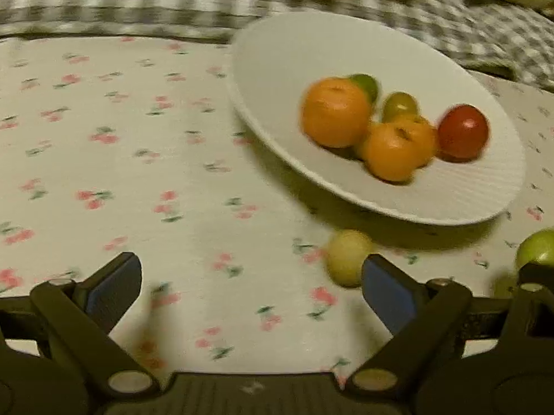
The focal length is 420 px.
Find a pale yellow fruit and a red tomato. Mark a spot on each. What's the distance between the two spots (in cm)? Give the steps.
Pale yellow fruit: pixel (348, 249), depth: about 18.8 cm
Red tomato: pixel (463, 130), depth: about 24.0 cm
Gap in the image plane: about 10.8 cm
Depth gap = 24.0 - 18.8 = 5.2 cm
Distance = sqrt(gap in the image plane^2 + depth gap^2) = sqrt(10.8^2 + 5.2^2) = 12.0 cm
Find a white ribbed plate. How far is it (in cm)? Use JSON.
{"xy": [283, 52], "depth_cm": 28.6}
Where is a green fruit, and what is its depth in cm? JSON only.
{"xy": [547, 246], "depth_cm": 14.2}
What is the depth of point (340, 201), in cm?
22.9
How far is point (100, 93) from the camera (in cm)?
26.0
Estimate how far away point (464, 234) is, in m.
0.23
